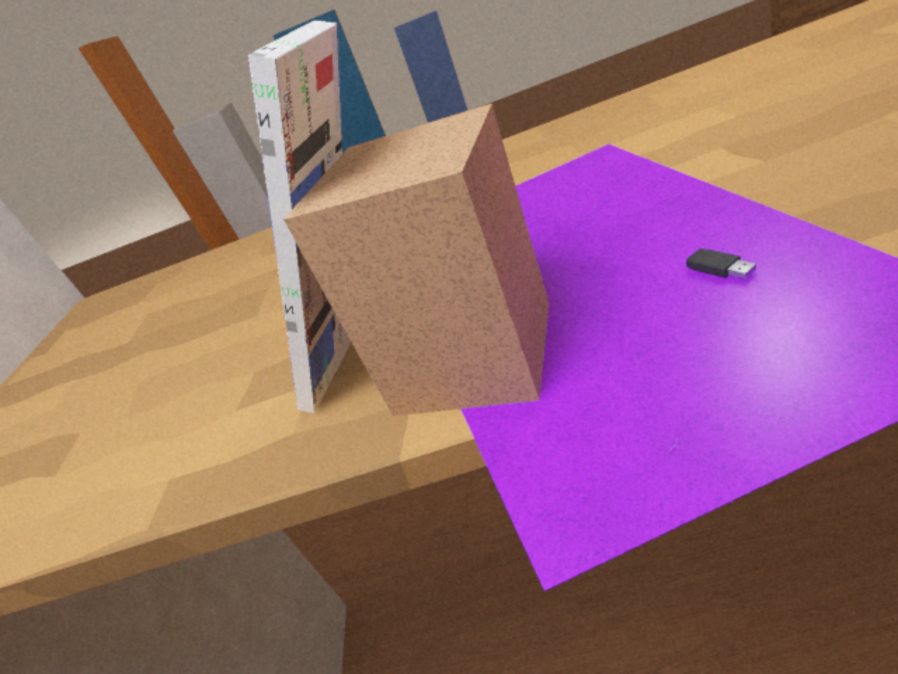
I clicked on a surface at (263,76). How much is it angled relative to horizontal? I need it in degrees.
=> 90
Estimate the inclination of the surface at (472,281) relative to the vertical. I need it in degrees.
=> 0
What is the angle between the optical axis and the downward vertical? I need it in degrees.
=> 57
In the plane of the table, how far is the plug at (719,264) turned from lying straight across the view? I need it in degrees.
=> 55
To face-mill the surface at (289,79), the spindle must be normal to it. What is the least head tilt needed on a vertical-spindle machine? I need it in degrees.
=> 66
